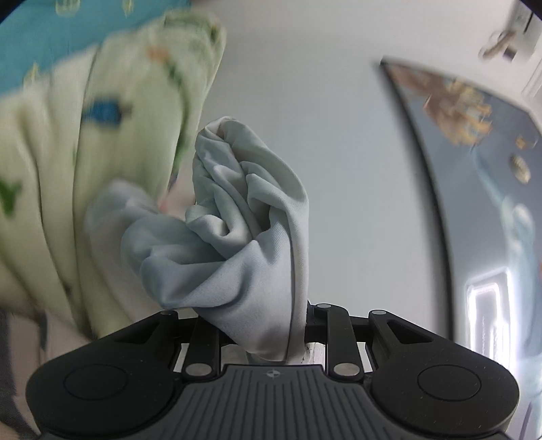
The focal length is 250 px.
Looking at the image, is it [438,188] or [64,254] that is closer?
[64,254]

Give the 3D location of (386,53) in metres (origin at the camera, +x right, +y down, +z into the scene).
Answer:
(0.458, -0.748, 0.764)

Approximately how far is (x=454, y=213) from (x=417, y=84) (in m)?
0.51

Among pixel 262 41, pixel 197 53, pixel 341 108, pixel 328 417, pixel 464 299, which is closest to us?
pixel 328 417

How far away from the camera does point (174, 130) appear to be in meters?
0.32

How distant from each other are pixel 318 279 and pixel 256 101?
0.54m

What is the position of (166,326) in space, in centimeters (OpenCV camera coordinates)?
(-3.9, 3.3, 8.1)

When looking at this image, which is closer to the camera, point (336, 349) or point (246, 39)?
point (336, 349)

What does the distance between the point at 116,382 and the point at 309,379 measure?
0.165 feet

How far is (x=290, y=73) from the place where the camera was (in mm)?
723

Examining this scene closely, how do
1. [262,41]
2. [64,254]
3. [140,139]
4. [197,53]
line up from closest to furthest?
[64,254] < [140,139] < [197,53] < [262,41]

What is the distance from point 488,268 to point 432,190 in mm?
263

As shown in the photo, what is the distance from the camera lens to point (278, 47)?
30.86 inches

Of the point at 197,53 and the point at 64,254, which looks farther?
the point at 197,53

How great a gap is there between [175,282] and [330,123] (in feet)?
2.21

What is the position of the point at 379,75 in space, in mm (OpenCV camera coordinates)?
(370, -571, 712)

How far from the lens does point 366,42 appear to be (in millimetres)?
793

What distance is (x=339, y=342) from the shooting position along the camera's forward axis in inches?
2.92

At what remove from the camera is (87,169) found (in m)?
0.21

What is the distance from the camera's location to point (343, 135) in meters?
0.63

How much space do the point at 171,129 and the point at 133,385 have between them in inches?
13.48

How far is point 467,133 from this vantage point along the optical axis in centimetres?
59.2

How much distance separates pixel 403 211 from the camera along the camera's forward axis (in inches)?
21.56
